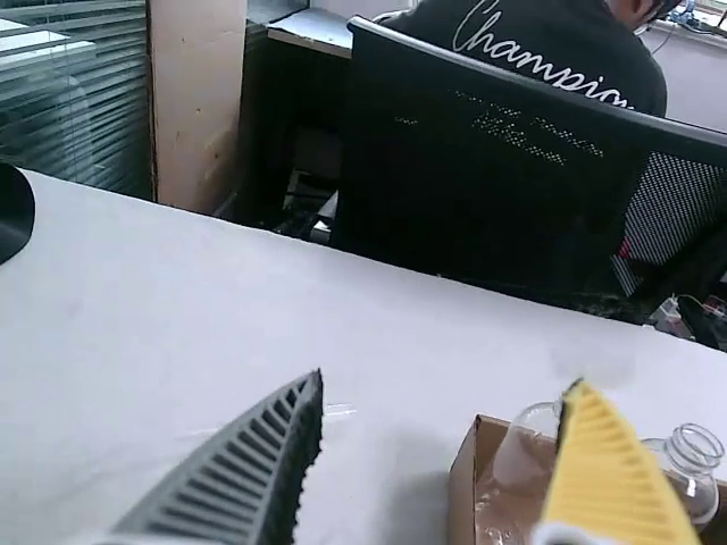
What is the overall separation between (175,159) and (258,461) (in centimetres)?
125.3

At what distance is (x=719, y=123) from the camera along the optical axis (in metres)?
2.126

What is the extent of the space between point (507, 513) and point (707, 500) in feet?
0.330

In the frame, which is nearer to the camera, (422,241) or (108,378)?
(108,378)

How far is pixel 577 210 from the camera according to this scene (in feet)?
1.992

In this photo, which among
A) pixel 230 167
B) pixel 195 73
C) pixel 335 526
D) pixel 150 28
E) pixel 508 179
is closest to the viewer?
pixel 335 526

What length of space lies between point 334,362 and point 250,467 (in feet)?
0.925

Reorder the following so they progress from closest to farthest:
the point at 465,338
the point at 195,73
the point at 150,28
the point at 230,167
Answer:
the point at 465,338 → the point at 150,28 → the point at 195,73 → the point at 230,167

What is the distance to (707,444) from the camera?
21.6 centimetres

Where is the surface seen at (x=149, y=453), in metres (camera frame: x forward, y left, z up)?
(0.283, 0.119, -0.099)

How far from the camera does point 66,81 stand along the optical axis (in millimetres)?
833

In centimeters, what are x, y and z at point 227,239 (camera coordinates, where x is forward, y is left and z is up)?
(46.7, 12.5, 3.2)

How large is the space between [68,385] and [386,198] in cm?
45.6

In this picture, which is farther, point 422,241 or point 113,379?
point 422,241

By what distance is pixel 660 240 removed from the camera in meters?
0.617

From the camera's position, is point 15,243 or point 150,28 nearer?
point 15,243

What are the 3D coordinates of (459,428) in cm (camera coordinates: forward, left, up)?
(34.6, -6.4, -10.4)

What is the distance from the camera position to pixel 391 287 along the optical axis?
0.462m

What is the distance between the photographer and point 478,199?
636 mm

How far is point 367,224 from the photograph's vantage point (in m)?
0.715

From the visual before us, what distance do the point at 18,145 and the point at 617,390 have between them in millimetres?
861

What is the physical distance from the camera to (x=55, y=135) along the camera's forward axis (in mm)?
843

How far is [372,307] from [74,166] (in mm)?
743
